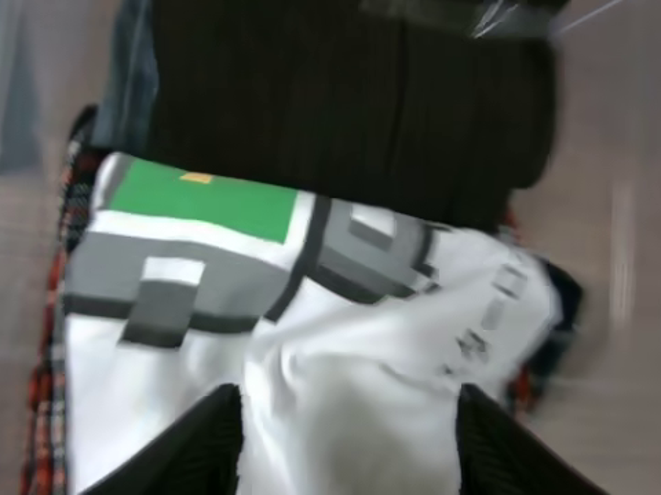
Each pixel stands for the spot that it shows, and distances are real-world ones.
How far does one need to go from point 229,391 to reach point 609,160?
33.3 cm

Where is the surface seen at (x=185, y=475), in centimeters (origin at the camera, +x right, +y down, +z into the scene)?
(-2.1, 3.3, 6.6)

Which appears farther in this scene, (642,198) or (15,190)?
(642,198)

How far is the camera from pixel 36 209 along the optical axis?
23.0cm

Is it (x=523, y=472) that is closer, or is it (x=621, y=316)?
(x=523, y=472)

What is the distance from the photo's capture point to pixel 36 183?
23.1 centimetres

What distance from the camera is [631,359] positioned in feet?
1.012

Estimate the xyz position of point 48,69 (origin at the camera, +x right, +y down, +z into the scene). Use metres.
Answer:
(-0.145, -0.092, 0.236)

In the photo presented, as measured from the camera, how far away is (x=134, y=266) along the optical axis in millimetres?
124

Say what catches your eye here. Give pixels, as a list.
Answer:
- white garment [365,343]

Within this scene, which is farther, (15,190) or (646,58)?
(646,58)

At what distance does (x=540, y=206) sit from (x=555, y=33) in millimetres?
128

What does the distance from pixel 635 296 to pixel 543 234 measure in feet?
0.297

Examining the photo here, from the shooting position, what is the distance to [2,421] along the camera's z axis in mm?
219

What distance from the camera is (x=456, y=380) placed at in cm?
13.8

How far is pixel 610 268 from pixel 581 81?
138 millimetres

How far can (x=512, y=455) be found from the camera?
63 mm

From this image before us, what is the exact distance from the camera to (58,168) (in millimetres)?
234
